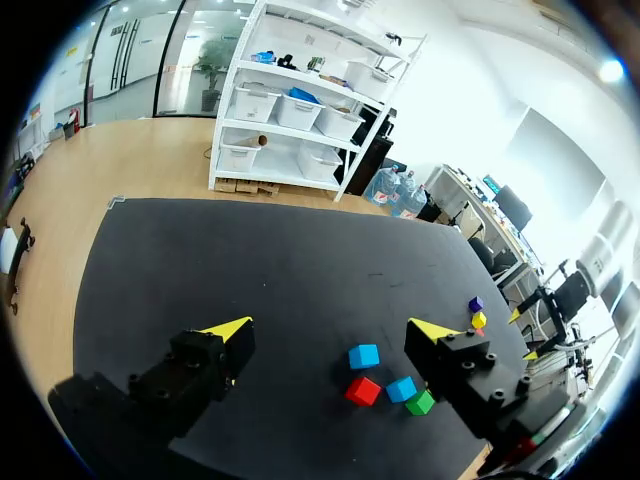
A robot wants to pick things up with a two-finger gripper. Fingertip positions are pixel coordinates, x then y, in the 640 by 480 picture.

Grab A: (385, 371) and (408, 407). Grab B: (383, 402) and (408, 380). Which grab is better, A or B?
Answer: B

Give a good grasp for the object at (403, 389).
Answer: [[394, 416], [401, 366]]

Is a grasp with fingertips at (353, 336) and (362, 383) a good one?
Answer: No

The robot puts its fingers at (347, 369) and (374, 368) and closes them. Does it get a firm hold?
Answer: Yes

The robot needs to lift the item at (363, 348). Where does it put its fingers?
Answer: [[349, 345], [373, 369]]

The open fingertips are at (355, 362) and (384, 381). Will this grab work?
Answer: No

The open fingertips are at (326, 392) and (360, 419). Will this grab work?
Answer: No

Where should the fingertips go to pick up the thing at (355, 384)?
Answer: [[340, 382], [374, 405]]

